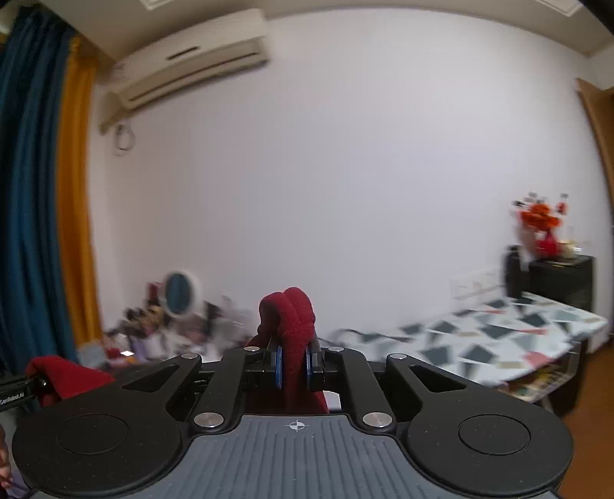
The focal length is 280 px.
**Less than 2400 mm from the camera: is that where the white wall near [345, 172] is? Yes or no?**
Yes

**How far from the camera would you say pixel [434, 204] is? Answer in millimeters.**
I'd say 1225 mm.

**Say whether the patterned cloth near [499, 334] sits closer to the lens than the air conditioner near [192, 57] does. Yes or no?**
Yes

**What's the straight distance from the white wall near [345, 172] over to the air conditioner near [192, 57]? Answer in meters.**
Straight line: 0.921 m.

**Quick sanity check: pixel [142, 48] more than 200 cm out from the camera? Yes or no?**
No

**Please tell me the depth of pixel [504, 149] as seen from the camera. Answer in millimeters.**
It's 1175 mm away.

